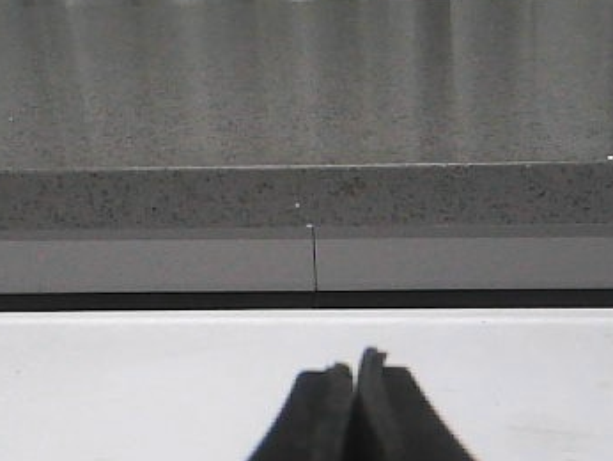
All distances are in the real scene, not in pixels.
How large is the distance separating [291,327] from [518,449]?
17.0cm

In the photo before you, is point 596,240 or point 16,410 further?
point 596,240

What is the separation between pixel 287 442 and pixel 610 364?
0.410m

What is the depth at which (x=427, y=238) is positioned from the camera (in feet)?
1.723

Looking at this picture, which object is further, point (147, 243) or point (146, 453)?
point (147, 243)

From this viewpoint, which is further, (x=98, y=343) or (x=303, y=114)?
(x=303, y=114)

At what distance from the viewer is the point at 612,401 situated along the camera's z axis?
1.441 feet

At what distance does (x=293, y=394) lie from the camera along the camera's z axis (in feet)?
0.374

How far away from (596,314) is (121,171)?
298mm

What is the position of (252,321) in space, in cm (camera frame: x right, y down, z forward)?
(-3.3, 5.6, 53.9)

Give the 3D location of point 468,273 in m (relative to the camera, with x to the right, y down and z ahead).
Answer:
(0.101, 0.027, 0.537)

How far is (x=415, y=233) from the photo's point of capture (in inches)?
20.59

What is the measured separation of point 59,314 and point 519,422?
0.978ft

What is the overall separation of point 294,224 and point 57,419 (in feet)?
0.562

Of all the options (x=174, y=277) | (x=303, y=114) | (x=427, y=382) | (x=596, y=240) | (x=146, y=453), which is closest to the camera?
(x=146, y=453)

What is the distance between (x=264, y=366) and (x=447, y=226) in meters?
0.135

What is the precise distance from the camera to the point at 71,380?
49.2 cm

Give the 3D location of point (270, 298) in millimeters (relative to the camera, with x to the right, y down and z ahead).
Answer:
(-23, 44, 559)

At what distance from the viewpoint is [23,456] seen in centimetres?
43.0

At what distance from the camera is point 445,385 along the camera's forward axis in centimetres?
46.4

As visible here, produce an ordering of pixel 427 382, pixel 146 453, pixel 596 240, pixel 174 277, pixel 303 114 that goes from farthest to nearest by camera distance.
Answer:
pixel 303 114, pixel 174 277, pixel 596 240, pixel 427 382, pixel 146 453

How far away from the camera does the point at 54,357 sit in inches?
20.27

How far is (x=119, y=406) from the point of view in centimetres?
46.3
